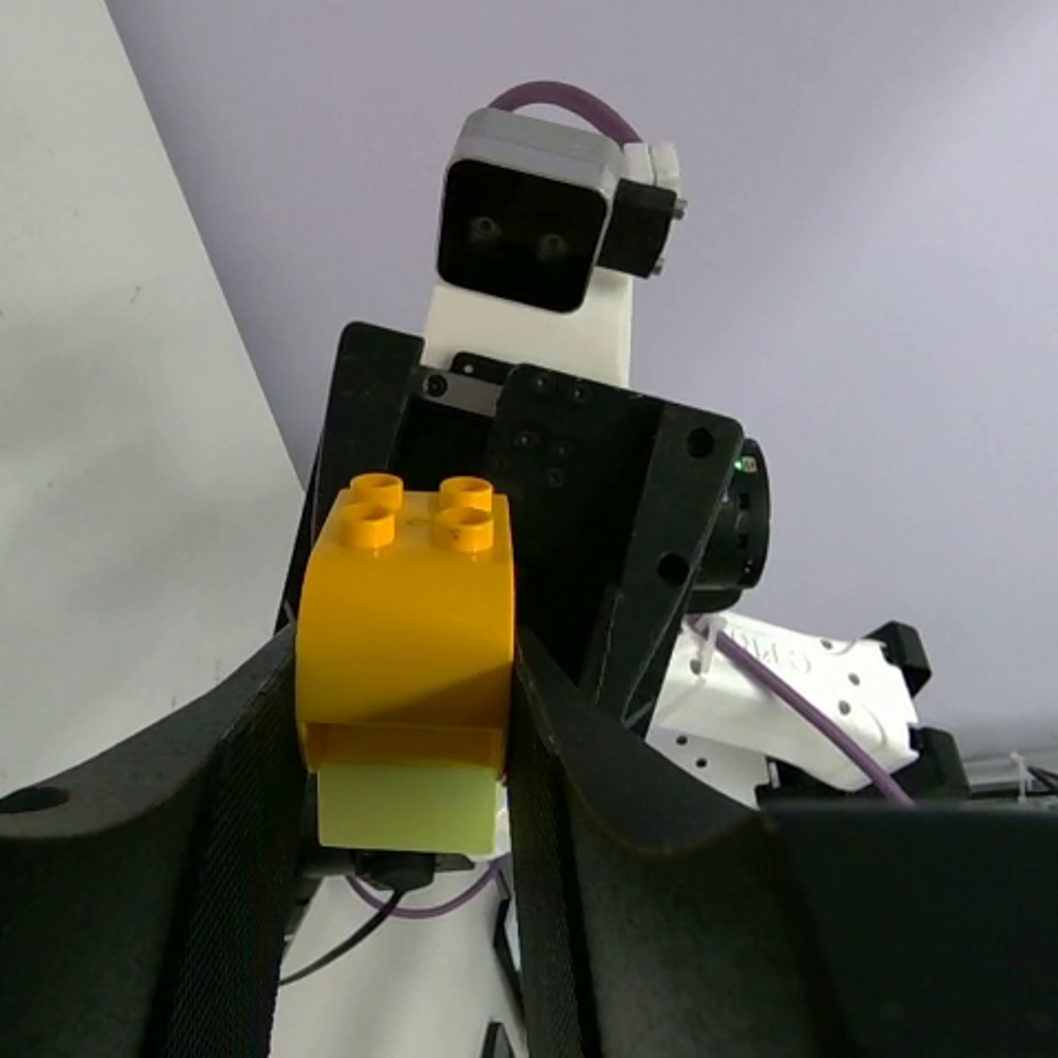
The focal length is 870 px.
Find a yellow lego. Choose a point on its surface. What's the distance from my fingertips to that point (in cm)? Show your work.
Where the fingertips would meet: at (405, 637), depth ≈ 14.9 cm
Yellow lego: at (406, 633), depth ≈ 12.5 cm
Ahead = object depth − fingertip depth = 12.5 − 14.9 = -2.4 cm
Right of the fingertips ≈ 0.1 cm
Down from the fingertips ≈ -0.3 cm
Total distance = √(ahead² + right² + down²) = √((-2.4)² + 0.1² + (-0.3)²) = 2.4 cm
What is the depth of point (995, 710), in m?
0.779
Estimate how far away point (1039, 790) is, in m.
0.745
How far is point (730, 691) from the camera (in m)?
0.400
